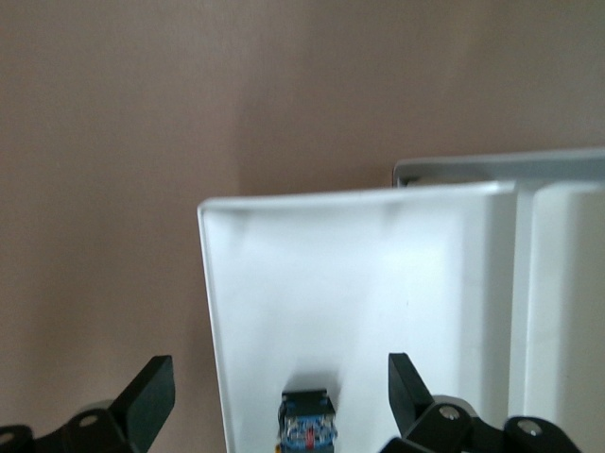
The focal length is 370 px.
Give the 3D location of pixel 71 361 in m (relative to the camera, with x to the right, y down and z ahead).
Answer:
(-0.197, 0.113, 0.305)

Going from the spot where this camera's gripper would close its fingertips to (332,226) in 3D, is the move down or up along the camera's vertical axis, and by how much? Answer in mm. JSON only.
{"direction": "up", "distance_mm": 60}

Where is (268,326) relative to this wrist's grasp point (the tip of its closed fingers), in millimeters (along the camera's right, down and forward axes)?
(-13, 7, 83)

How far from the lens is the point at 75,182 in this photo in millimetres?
283

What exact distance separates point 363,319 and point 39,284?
0.258m

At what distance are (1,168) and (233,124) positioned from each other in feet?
0.578

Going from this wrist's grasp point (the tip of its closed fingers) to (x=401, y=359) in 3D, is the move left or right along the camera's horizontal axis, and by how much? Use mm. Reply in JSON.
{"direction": "right", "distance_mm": 48}

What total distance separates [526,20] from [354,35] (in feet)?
0.521

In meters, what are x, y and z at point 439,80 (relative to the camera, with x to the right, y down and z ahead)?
(0.117, -0.129, 0.317)

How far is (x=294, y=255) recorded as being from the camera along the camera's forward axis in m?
0.244

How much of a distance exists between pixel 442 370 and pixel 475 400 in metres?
0.040

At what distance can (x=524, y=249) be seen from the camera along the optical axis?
0.182 metres

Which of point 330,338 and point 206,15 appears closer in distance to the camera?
point 330,338

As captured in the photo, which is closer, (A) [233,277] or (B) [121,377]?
(A) [233,277]

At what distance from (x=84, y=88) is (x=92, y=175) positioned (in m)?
0.065

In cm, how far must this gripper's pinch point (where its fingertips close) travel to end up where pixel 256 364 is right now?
9.4

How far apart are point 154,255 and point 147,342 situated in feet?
0.254

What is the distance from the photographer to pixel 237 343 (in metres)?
0.244

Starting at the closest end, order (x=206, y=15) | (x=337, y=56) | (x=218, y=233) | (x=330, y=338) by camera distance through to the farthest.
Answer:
(x=218, y=233) < (x=330, y=338) < (x=206, y=15) < (x=337, y=56)

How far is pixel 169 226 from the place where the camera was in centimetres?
30.1

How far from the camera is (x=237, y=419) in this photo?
0.827ft

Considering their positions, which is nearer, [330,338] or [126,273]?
[330,338]

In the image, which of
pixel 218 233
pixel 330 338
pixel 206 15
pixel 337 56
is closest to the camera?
pixel 218 233

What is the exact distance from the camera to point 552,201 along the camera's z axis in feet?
0.697

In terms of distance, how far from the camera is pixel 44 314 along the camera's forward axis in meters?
0.296

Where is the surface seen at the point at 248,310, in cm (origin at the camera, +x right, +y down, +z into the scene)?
(-3.7, 5.5, 24.3)

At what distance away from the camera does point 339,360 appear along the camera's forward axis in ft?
0.853
